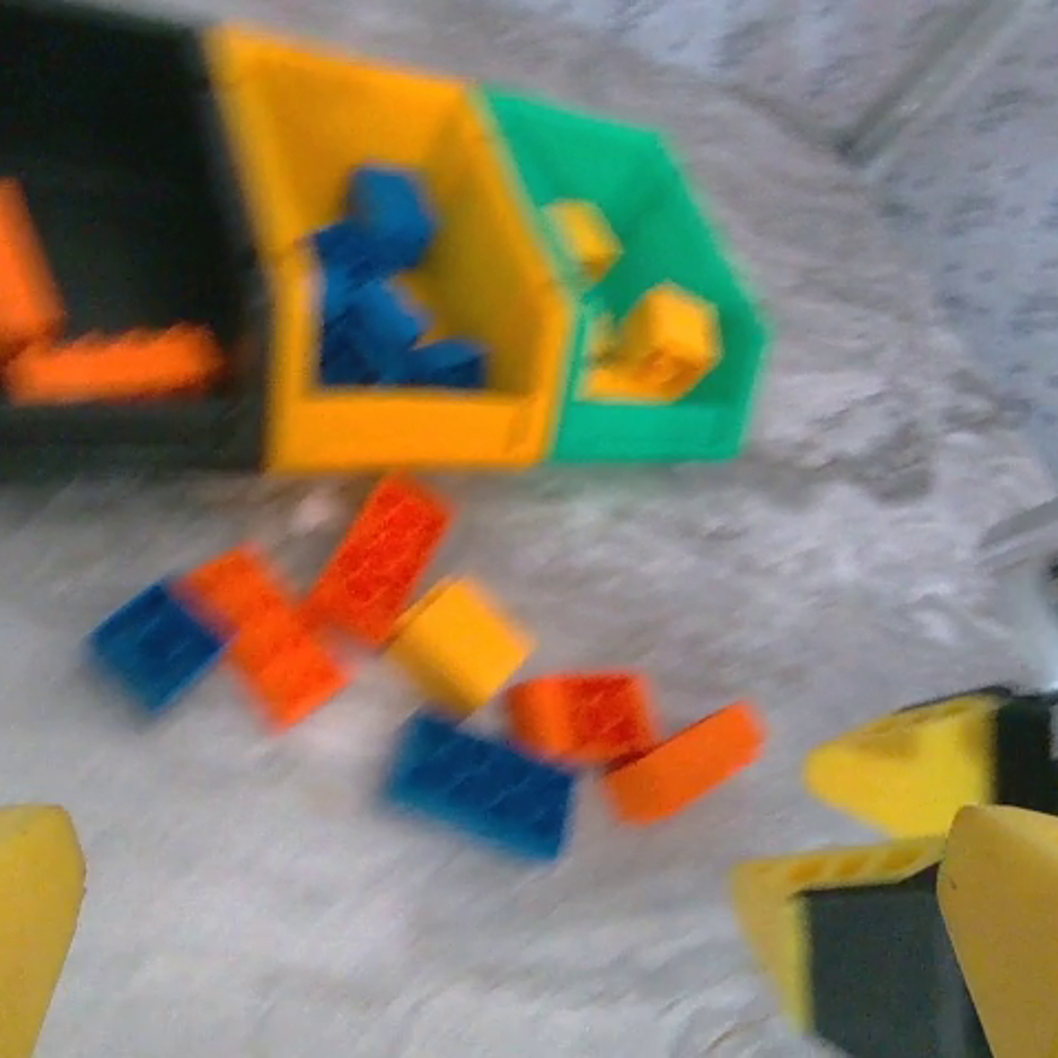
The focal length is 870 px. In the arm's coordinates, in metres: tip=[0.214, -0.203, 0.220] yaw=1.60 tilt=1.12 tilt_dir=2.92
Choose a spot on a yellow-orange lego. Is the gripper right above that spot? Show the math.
Yellow-orange lego: at (455, 640)
Where the gripper would land: (183, 1020)
Gap right in the image ≈ 0.064 m
Gap up in the image ≈ 0.120 m
Image right, in the arm's axes = (cos(yaw), sin(yaw)) = (cos(1.60), sin(1.60)) = (-0.029, 1.000)
Image up, in the arm's axes = (-sin(yaw), cos(yaw)) = (-1.000, -0.029)
Move = gap right × image right + gap up × image up = 0.064 × (-0.029, 1.000) + 0.120 × (-1.000, -0.029) = (-0.122, 0.061) m
Target = tip + move = (0.214, -0.203) + (-0.122, 0.061) = (0.092, -0.142) m
Length of the move = √((-0.122)² + 0.061²) = 0.136 m
Lined up (within 0.02 m)? 0.136 ≥ 0.02, so no
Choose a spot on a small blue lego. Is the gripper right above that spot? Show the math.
Small blue lego: at (391, 214)
Where the gripper would land: (183, 1020)
Gap right in the image ≈ 0.018 m
Gap up in the image ≈ 0.327 m
Image right, in the arm's axes = (cos(yaw), sin(yaw)) = (cos(1.60), sin(1.60)) = (-0.029, 1.000)
Image up, in the arm's axes = (-sin(yaw), cos(yaw)) = (-1.000, -0.029)
Move = gap right × image right + gap up × image up = 0.018 × (-0.029, 1.000) + 0.327 × (-1.000, -0.029) = (-0.328, 0.009) m
Target = tip + move = (0.214, -0.203) + (-0.328, 0.009) = (-0.114, -0.194) m
Length of the move = √((-0.328)² + 0.009²) = 0.328 m
Lined up (within 0.02 m)? 0.328 ≥ 0.02, so no
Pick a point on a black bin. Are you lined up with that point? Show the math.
Black bin: at (87, 104)
Where the gripper would land: (183, 1020)
Gap right in the image ≈ -0.113 m
Gap up in the image ≈ 0.311 m
Image right, in the arm's axes = (cos(yaw), sin(yaw)) = (cos(1.60), sin(1.60)) = (-0.029, 1.000)
Image up, in the arm's axes = (-sin(yaw), cos(yaw)) = (-1.000, -0.029)
Move = gap right × image right + gap up × image up = -0.113 × (-0.029, 1.000) + 0.311 × (-1.000, -0.029) = (-0.308, -0.122) m
Target = tip + move = (0.214, -0.203) + (-0.308, -0.122) = (-0.094, -0.325) m
Length of the move = √((-0.308)² + (-0.122)²) = 0.331 m
Lined up (within 0.02 m)? 0.331 ≥ 0.02, so no
